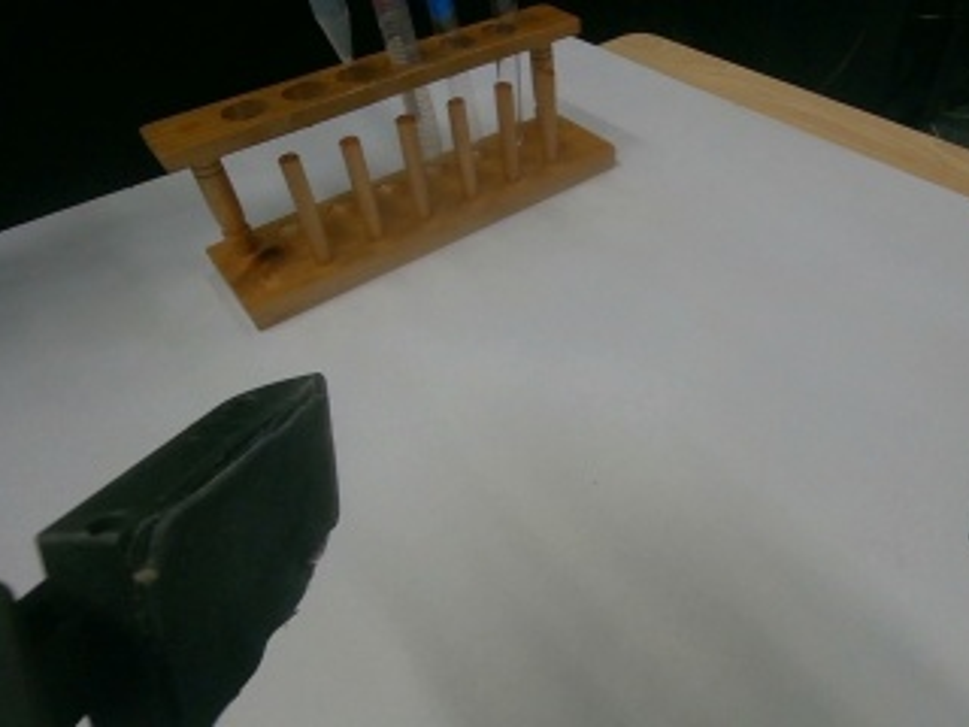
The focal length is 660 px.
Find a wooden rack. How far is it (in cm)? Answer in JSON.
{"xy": [292, 262], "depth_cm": 34.5}
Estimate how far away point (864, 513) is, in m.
0.25
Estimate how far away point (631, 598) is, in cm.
22.9
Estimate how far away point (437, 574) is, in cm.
23.8
